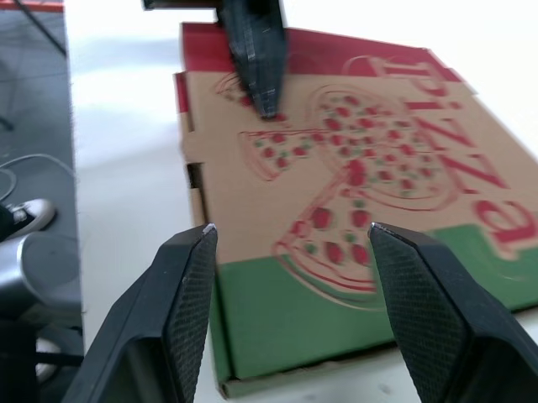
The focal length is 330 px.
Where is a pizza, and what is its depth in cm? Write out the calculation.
Location: (324, 249)
Edge pixels: (305, 210), (372, 272)
Size in pixels = sqrt((372 - 305)^2 + (272 - 210)^2) = 91 px
Actual size: about 4.1 cm
Distance = focal length * actual size / size in pixels = 330 * 4.1 / 91 = 14.9 cm
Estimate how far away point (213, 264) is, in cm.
11.0
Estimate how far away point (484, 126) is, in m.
0.221
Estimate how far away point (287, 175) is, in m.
0.166
